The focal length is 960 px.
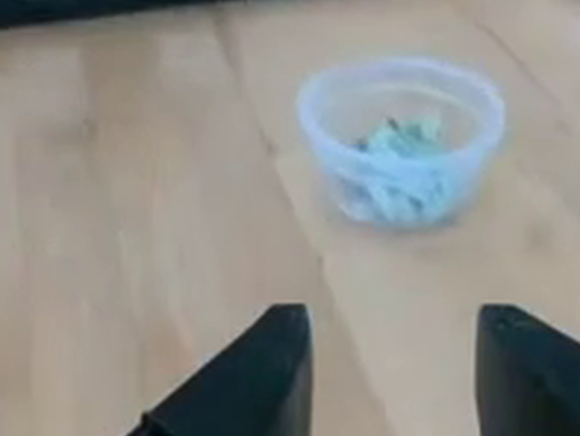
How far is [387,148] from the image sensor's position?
51.3 centimetres

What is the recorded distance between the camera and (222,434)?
7.3 centimetres

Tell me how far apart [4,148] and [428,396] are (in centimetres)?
29.5

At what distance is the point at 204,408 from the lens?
0.257ft

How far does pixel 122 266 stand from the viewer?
47.3 centimetres

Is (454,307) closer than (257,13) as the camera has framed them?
Yes

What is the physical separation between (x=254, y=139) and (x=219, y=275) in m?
0.120

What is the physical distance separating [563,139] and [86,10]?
34.9 cm

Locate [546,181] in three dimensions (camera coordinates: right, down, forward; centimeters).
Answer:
(14.3, -2.1, 52.7)

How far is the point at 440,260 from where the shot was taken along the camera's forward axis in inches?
18.68

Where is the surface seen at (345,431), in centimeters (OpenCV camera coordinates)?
(2.3, 8.7, 39.4)

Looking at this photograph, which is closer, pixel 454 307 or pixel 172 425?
pixel 172 425

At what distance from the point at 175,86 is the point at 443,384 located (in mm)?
288

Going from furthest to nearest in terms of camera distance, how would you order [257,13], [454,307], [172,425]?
1. [257,13]
2. [454,307]
3. [172,425]

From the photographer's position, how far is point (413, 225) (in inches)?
19.42

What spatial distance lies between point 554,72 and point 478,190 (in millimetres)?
148

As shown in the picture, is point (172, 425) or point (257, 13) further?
point (257, 13)

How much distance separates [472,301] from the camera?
45.2 cm

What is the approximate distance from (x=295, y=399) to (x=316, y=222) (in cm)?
41.5

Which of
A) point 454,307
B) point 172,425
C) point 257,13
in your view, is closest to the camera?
point 172,425

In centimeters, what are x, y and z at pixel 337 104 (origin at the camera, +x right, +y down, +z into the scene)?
(2.6, -6.2, 51.1)

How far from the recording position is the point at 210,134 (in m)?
0.565

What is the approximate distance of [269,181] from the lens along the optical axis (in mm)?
530
